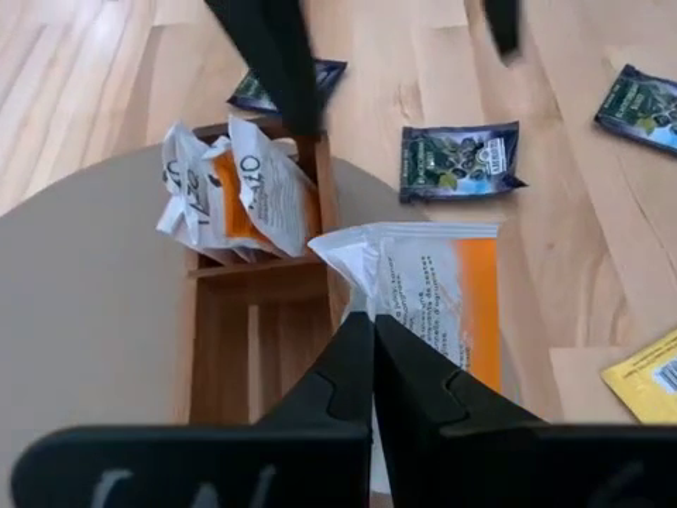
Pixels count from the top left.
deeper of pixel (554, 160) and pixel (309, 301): pixel (554, 160)
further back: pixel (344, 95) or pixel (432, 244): pixel (344, 95)
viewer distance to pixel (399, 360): 8 centimetres
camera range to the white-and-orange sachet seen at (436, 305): 12 centimetres
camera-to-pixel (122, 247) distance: 29 centimetres
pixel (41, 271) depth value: 29 centimetres
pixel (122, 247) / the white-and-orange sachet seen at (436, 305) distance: 24 centimetres
